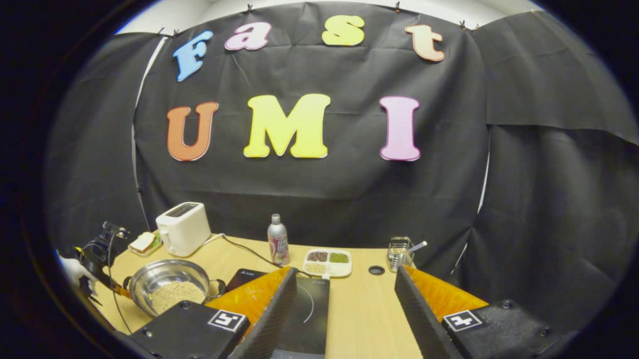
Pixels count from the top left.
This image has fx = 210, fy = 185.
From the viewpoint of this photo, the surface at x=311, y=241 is 0.88 m away.
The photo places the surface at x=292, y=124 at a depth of 0.82 m.
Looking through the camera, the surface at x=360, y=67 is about 0.76 m away.
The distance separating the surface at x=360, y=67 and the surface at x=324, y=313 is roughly 0.99 m.
